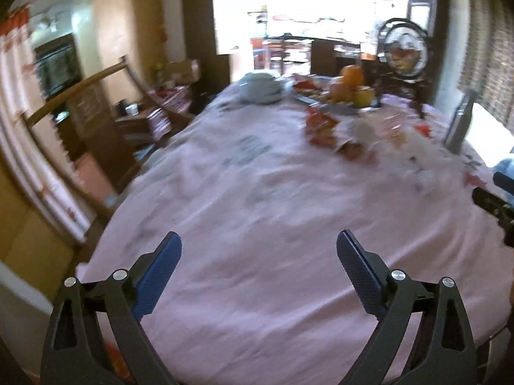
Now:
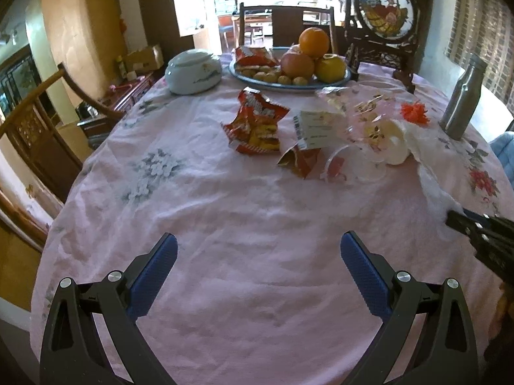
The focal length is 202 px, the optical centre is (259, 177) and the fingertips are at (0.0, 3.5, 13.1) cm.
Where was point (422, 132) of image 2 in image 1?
[427, 145]
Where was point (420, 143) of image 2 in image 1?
[425, 151]
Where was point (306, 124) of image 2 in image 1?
[355, 128]
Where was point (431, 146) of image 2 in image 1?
[433, 153]
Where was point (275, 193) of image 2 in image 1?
[337, 166]
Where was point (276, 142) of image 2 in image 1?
[334, 139]
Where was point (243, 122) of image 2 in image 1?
[313, 125]
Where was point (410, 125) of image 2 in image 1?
[419, 139]
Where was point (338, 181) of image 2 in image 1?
[373, 164]
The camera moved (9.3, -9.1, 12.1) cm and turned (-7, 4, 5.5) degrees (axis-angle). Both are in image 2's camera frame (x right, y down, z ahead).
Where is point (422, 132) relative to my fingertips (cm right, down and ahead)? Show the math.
Match in image 1: (427, 145)
Lens distortion: too large to triangulate
Estimated depth ≈ 21.2 cm
Right of the camera ≈ 23.1 cm
Down from the camera ≈ -6.4 cm
Offset = (right, down, depth) - fingertips = (23.1, -6.4, 21.2) - (0.0, 3.5, 13.1) = (23.1, -9.9, 8.1) cm
Between the fingers? no
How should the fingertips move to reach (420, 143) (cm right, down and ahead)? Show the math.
Match in image 1: (425, 151)
Lens distortion: too large to triangulate
Estimated depth ≈ 20.9 cm
Right of the camera ≈ 22.0 cm
Down from the camera ≈ -4.7 cm
Offset = (right, down, depth) - fingertips = (22.0, -4.7, 20.9) - (0.0, 3.5, 13.1) = (22.0, -8.2, 7.8) cm
Between the fingers? no
